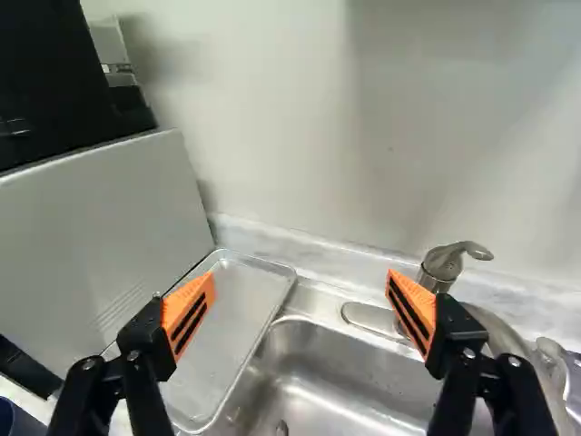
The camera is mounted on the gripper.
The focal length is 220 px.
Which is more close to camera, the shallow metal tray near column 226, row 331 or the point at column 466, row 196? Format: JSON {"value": "point at column 466, row 196"}
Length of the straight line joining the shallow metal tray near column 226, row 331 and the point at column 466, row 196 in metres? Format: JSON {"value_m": 0.485}
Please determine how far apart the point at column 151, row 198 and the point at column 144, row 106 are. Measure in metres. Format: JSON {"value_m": 0.153}
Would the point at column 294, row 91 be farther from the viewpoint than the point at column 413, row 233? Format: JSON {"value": false}
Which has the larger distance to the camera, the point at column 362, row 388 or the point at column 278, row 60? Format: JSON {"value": "point at column 362, row 388"}
